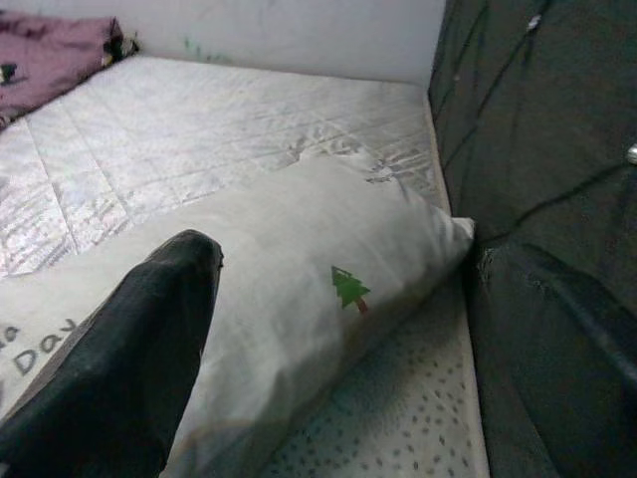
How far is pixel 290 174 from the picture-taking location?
59.5 cm

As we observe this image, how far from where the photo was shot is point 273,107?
1145mm

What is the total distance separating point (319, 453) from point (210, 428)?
15.0 cm

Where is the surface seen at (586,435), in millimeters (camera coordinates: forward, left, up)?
(69, -44, -33)

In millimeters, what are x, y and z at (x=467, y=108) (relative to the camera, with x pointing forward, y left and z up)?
(751, -269, 232)

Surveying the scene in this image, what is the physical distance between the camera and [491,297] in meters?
0.102

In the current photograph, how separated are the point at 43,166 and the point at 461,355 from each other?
868 mm

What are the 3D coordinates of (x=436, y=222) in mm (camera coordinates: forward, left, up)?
(563, -159, 17)

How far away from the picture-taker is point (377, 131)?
1.049 meters

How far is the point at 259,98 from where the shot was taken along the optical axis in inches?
46.61

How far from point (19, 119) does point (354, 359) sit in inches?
40.76

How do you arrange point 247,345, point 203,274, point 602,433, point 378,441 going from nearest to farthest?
point 602,433 < point 203,274 < point 247,345 < point 378,441

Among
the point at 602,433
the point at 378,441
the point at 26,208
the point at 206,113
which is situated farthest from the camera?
the point at 206,113

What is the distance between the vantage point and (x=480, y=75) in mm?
690

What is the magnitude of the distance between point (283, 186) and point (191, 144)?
495mm

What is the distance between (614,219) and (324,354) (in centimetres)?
26.2

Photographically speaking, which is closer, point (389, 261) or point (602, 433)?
point (602, 433)

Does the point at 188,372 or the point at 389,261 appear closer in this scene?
the point at 188,372

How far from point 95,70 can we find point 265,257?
1.185 m

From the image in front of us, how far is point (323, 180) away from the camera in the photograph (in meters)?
0.574

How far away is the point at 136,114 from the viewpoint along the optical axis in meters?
1.065

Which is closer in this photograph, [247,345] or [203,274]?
[203,274]

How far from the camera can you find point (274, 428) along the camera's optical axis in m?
0.365
